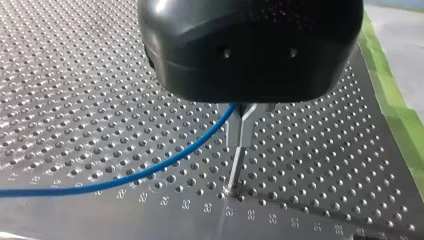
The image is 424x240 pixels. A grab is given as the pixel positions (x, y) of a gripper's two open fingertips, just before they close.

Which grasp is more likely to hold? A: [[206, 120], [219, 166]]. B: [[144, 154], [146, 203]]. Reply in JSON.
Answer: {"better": "B", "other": "slips"}

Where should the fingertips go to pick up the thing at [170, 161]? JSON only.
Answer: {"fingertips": [[133, 168], [133, 195]]}

